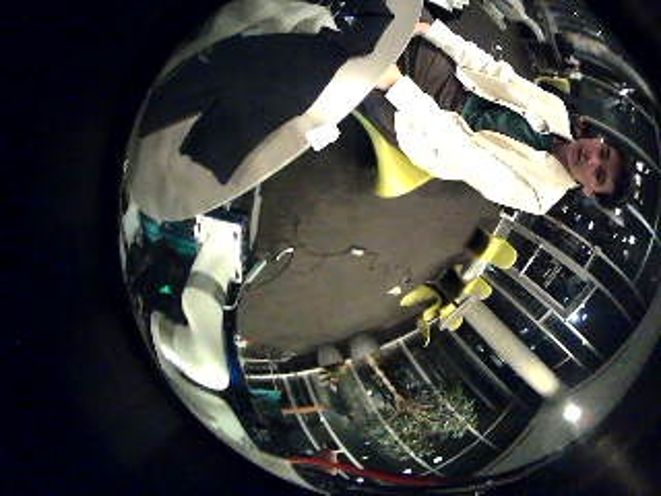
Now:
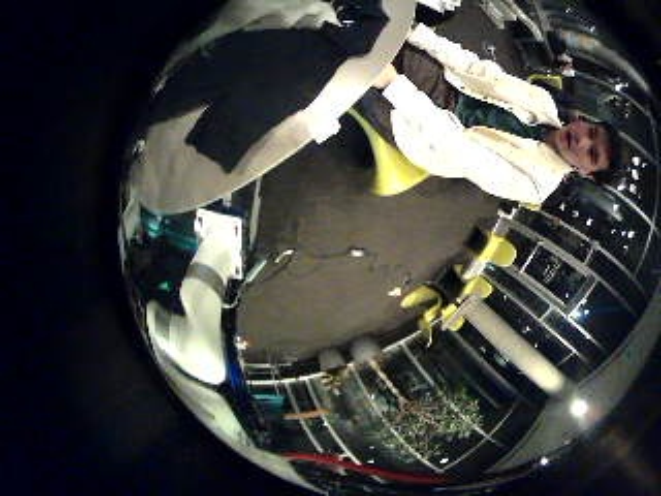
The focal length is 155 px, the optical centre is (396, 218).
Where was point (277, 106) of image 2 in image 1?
[273, 112]
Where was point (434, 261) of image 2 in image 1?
[435, 261]
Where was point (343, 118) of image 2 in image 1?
[344, 121]
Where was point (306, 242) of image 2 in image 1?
[307, 241]
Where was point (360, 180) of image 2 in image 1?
[361, 180]
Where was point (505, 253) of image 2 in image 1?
[505, 255]
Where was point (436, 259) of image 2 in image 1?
[437, 259]
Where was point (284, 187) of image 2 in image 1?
[284, 185]
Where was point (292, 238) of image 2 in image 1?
[292, 237]
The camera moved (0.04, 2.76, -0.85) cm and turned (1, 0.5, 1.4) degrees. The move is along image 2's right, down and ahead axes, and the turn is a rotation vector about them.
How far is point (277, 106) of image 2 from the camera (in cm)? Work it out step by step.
Match in image 1: (273, 112)
Lens distortion: too large to triangulate
Depth by eye ≈ 17.0 cm
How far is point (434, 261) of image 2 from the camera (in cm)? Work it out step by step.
Match in image 1: (435, 261)
Lens distortion: small
Corrected for the turn = (435, 261) rotated by (-1, -0.5, -1.4) degrees = (435, 263)
Shift in y = 263 − 261 = 2 px, too small to triangulate
Depth by eye ≈ 220.8 cm
